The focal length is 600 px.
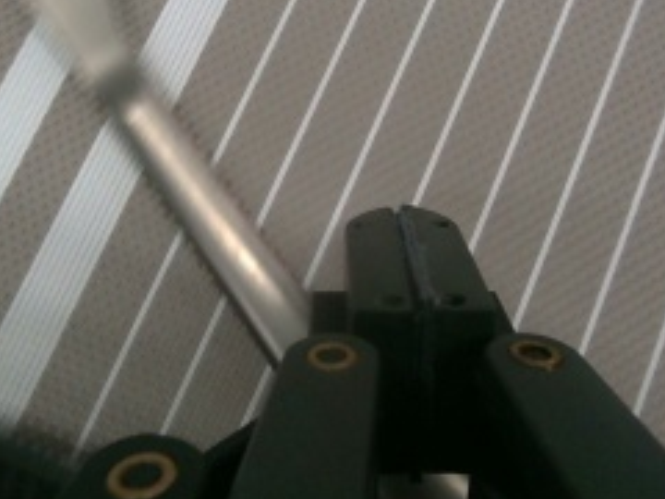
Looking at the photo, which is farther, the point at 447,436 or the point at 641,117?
the point at 641,117

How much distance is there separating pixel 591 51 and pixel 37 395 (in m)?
0.123

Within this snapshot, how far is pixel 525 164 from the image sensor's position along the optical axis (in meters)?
0.113

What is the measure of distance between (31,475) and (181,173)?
5.4cm

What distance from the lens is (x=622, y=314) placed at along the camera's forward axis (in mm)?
110

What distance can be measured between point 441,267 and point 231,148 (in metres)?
0.052

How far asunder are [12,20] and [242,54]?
4.7 centimetres

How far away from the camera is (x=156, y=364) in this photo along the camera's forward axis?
0.109 meters

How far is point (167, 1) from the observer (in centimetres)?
11.8

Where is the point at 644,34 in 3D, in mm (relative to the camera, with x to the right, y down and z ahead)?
(62, -43, 116)

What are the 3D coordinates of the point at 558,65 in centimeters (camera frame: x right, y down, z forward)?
(4.4, -3.6, 11.6)

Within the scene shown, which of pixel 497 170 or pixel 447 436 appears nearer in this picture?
pixel 447 436

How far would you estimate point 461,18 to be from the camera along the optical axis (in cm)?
11.7

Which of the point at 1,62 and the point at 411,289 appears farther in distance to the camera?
the point at 1,62

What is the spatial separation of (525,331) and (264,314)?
47 millimetres

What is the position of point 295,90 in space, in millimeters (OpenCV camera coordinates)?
(-7, -31, 115)

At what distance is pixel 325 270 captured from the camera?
4.36 inches

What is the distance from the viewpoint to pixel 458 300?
7.6 cm

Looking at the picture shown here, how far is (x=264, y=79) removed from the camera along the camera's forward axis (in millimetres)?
116

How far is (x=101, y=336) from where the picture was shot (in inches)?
4.34

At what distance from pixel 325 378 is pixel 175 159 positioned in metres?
0.060
